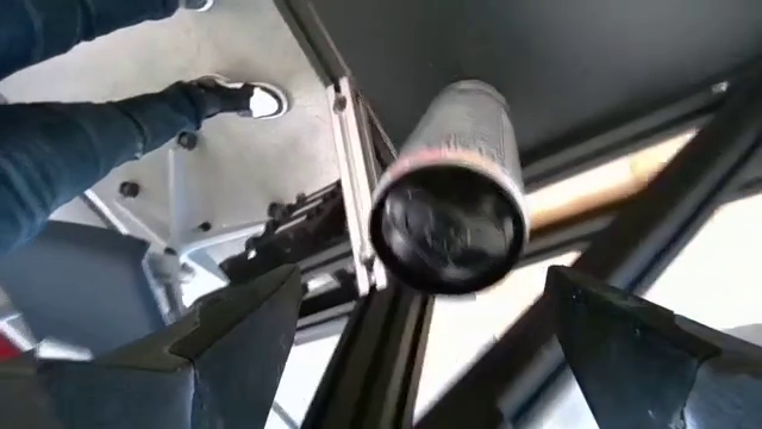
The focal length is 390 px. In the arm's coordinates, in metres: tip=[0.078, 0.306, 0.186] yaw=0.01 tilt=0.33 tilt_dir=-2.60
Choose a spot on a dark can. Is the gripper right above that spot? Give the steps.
Dark can: at (458, 191)
Spot straight below the gripper: (442, 224)
Offset right in the image ≈ 0.004 m
Offset up in the image ≈ 0.013 m
Image right, in the arm's axes = (cos(yaw), sin(yaw)) = (cos(0.01), sin(0.01)) = (1.000, 0.010)
Image up, in the arm's axes = (-sin(yaw), cos(yaw)) = (-0.010, 1.000)
Move = offset right × image right + offset up × image up = 0.004 × (1.000, 0.010) + 0.013 × (-0.010, 1.000) = (0.004, 0.013) m
New position = tip + move = (0.078, 0.306) + (0.004, 0.013) = (0.082, 0.319) m
Length of the move = √(0.004² + 0.013²) = 0.014 m
Lined up (within 0.02 m)? 0.014 < 0.02, so yes
